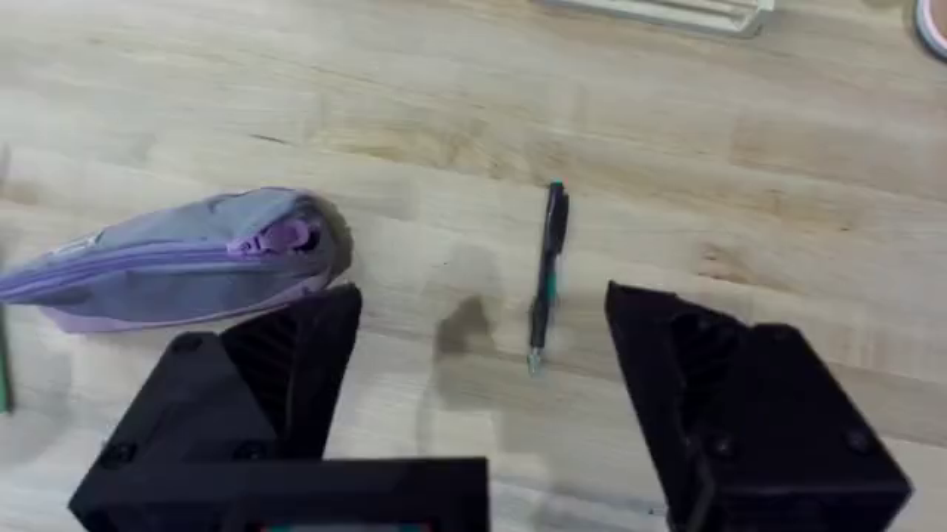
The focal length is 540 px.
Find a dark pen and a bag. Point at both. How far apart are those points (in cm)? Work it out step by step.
Dark pen: at (557, 204), depth ≈ 41.8 cm
Bag: at (212, 259), depth ≈ 33.4 cm
Difference in the image plane ≈ 22.9 cm
Depth difference = 41.8 − 33.4 = 8.4 cm
Distance = √(difference in the image plane² + depth difference²) = √(22.9² + 8.4²) = 24.4 cm
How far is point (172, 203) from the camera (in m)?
0.44
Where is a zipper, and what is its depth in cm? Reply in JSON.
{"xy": [287, 238], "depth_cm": 34.7}
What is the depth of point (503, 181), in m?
0.43
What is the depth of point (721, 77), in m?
0.43
